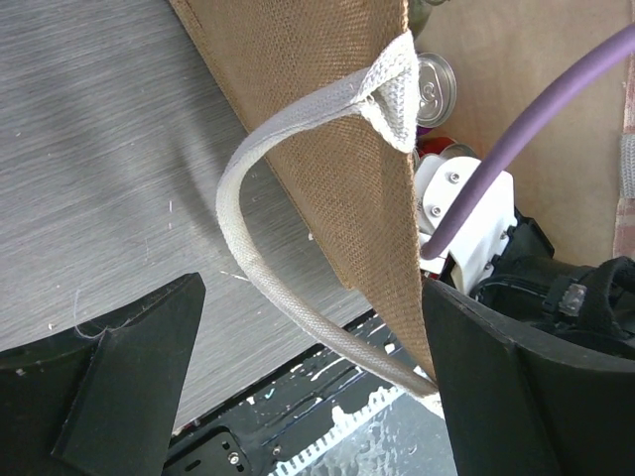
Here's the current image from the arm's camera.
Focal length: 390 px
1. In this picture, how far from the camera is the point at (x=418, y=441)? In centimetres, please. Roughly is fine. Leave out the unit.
53
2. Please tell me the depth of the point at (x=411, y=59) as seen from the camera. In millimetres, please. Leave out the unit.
104
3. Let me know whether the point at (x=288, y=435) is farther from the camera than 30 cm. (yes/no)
Yes.
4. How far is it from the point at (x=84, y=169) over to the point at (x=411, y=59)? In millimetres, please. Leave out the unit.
285
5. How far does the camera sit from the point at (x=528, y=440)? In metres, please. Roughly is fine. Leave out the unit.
0.08
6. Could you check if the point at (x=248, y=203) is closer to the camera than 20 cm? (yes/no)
No.
